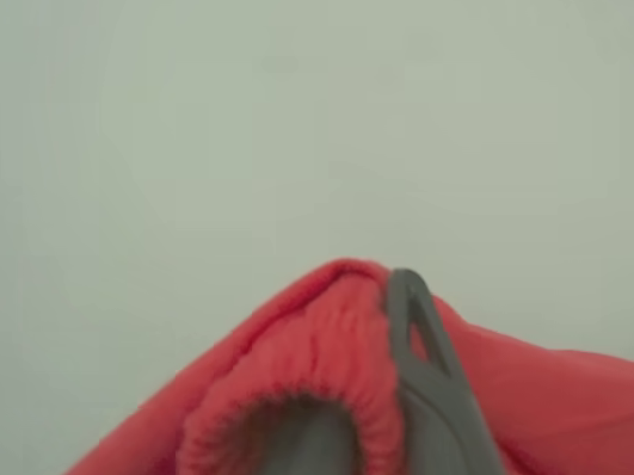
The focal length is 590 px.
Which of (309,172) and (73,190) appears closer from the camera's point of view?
(309,172)

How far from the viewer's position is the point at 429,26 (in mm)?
450

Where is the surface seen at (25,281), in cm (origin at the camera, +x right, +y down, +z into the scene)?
(-30.3, 4.7, 66.3)

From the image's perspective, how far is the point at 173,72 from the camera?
529 mm

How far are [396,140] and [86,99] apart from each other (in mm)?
282

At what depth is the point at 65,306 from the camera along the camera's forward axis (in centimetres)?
66.0

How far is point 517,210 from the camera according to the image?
0.477 meters

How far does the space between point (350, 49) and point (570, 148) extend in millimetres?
191

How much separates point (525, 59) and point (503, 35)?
0.081 feet

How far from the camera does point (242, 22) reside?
494mm

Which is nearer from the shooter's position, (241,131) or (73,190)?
(241,131)

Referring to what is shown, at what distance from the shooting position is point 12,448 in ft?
2.528

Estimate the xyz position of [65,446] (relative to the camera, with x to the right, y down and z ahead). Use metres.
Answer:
(-0.301, 0.254, 0.740)

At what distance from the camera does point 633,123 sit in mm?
424

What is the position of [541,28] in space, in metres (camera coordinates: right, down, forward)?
(0.166, -0.156, 0.424)

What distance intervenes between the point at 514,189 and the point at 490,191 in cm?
2.0

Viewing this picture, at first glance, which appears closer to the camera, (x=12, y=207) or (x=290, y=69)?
(x=290, y=69)

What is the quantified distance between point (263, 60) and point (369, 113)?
97 mm

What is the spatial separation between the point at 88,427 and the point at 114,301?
0.184 m

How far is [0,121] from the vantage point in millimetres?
600

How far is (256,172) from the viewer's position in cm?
53.8
